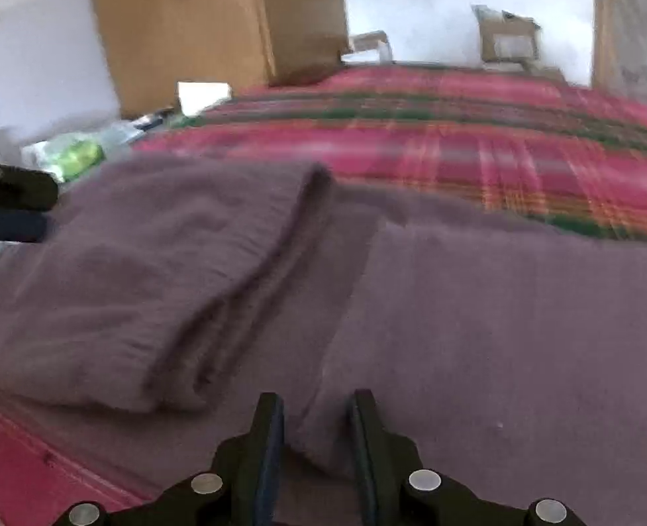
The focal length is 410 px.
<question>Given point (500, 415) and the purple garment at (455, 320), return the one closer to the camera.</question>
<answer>point (500, 415)</answer>
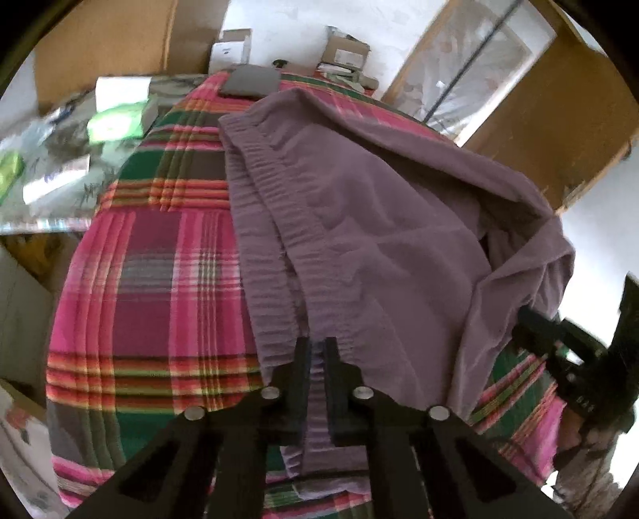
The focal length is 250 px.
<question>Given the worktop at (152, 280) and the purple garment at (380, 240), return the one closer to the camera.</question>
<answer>the worktop</answer>
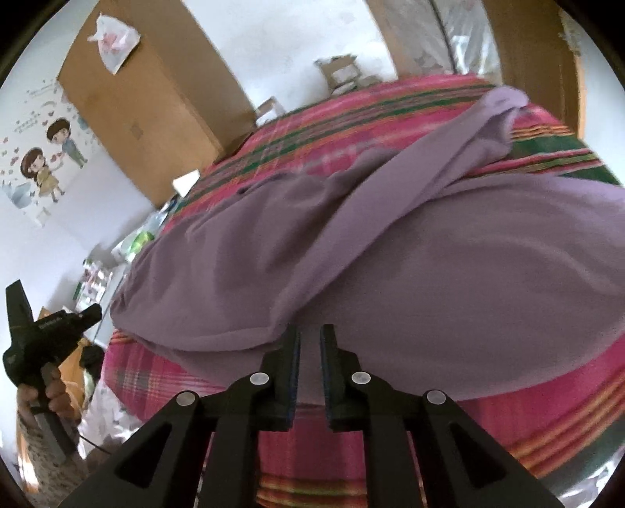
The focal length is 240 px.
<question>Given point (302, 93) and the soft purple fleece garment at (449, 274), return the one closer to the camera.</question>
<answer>the soft purple fleece garment at (449, 274)</answer>
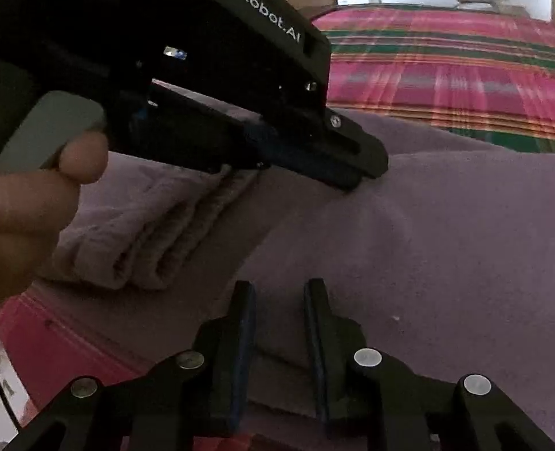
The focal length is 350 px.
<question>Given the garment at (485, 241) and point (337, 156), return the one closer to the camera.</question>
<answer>the garment at (485, 241)</answer>
